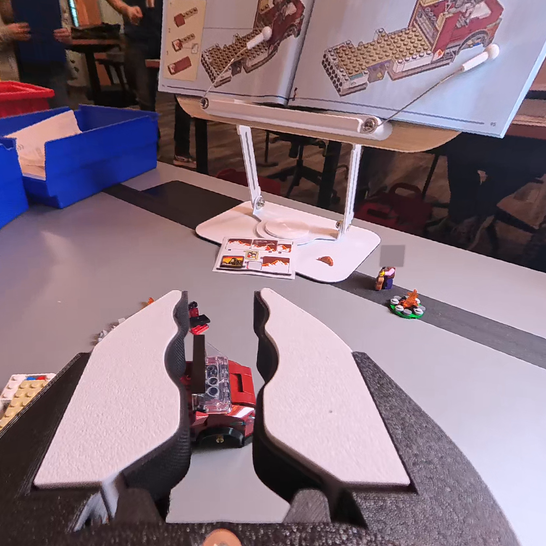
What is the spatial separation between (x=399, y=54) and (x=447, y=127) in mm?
72

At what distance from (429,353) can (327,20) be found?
30.8cm

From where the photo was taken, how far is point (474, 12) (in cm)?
30.7

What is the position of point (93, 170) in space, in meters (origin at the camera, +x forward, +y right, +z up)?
(0.562, -0.309, 0.172)

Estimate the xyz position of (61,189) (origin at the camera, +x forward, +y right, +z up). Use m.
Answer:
(0.507, -0.336, 0.130)

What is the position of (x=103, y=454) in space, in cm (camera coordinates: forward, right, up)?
(5.9, -3.4, -3.6)

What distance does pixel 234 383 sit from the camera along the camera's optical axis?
217mm

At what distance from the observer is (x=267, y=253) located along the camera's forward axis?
17.19 inches

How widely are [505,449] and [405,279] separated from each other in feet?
0.702

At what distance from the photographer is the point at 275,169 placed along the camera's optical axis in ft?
11.289

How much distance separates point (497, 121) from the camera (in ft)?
1.023

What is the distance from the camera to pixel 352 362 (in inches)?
3.64

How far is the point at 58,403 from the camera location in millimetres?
68

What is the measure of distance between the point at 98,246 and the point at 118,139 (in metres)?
0.262

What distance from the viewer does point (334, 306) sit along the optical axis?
368mm

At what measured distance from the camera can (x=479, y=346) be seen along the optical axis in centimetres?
33.6

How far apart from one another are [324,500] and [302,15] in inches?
15.86
